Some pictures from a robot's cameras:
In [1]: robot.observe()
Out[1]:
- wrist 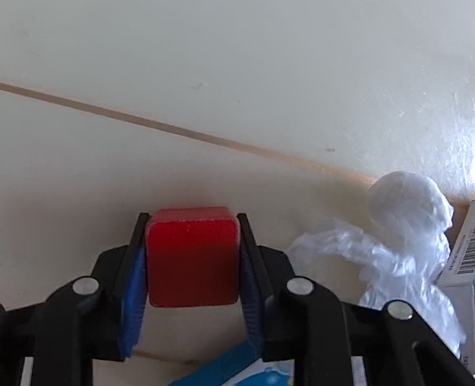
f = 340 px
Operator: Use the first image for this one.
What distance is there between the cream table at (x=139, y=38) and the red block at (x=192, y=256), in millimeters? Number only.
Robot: 93
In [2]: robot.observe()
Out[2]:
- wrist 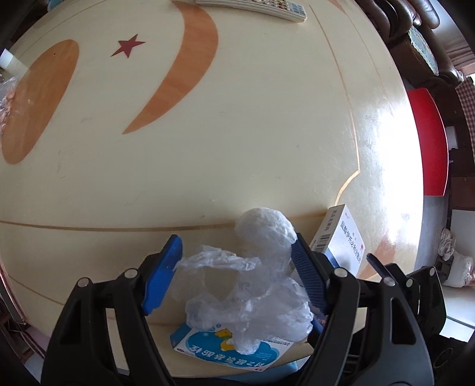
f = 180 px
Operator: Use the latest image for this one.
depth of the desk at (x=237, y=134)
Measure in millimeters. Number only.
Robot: 145
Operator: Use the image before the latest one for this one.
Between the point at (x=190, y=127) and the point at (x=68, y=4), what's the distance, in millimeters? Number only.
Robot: 81
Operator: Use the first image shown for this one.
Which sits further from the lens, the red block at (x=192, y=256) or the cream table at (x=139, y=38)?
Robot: cream table
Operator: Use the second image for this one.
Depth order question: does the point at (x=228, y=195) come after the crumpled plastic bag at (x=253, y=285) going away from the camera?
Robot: Yes
